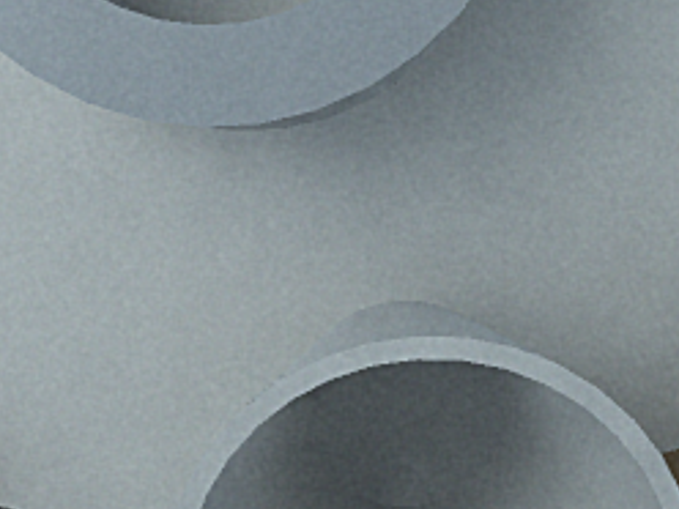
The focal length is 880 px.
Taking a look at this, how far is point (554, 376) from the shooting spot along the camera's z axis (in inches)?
4.39

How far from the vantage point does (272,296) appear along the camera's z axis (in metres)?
0.198

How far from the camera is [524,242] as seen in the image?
19.5cm

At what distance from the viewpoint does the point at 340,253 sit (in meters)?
0.196

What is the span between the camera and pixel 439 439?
7.76 inches

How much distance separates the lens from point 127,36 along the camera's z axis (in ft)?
0.475

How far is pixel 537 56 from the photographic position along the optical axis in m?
0.190
